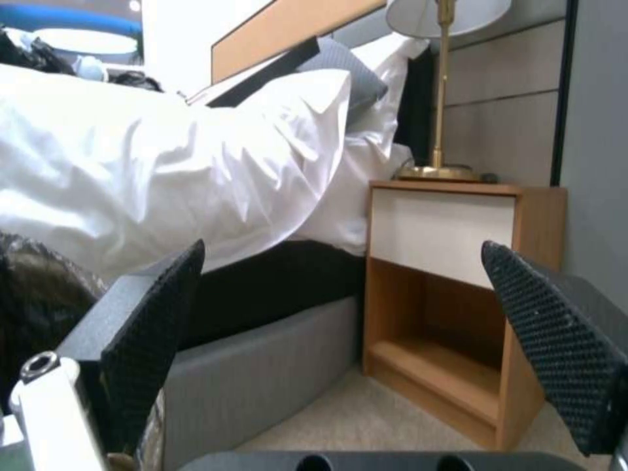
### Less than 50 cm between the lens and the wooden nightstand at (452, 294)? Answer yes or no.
no

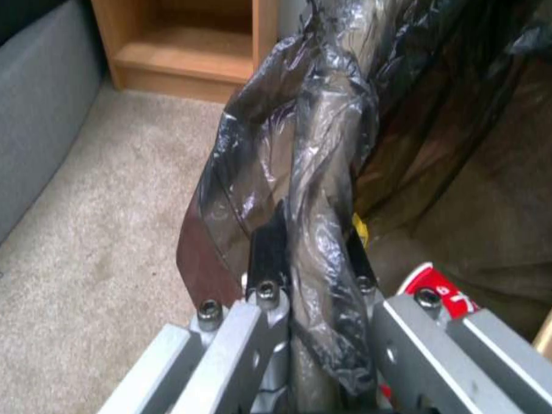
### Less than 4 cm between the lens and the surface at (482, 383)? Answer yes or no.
no

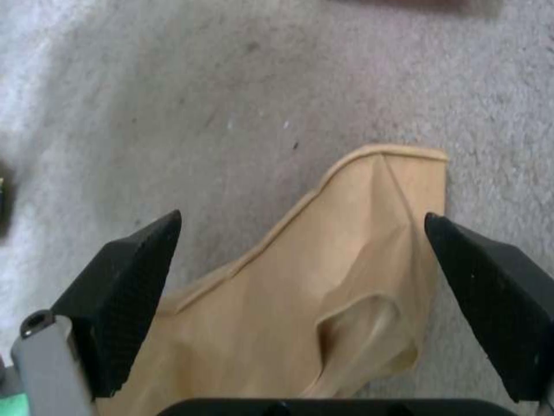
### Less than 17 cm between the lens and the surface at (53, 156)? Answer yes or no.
no

